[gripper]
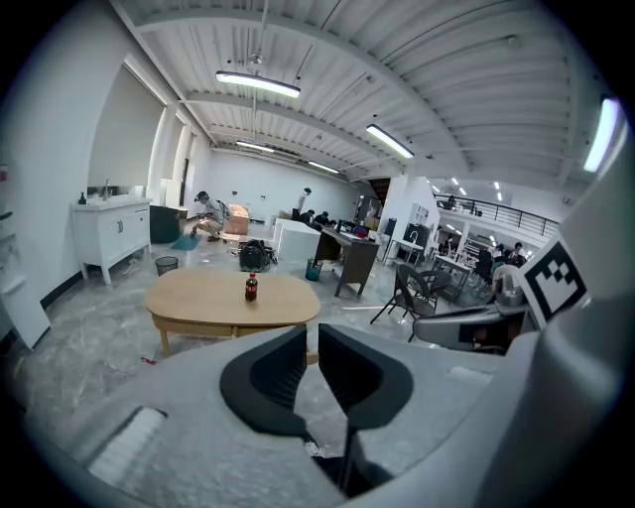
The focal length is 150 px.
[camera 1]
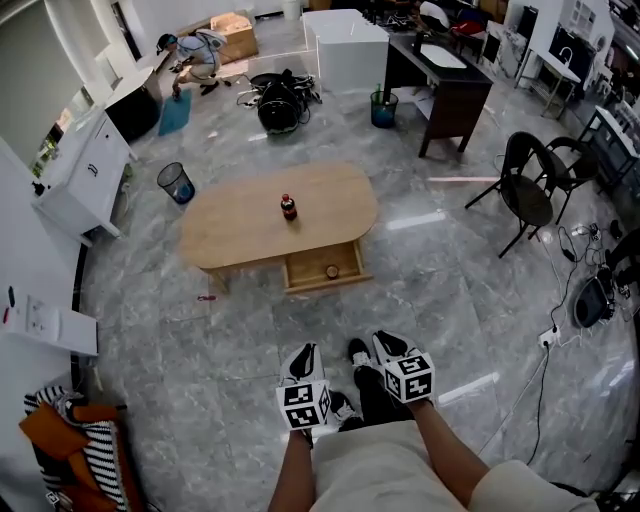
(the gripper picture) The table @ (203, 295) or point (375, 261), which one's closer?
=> the table @ (203, 295)
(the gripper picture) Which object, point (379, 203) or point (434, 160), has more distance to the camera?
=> point (379, 203)
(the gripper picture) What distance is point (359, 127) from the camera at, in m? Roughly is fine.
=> approx. 2.5m
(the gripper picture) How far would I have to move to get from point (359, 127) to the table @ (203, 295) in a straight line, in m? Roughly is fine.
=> approx. 3.7m
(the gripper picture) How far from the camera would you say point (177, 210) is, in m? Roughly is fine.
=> approx. 1.9m
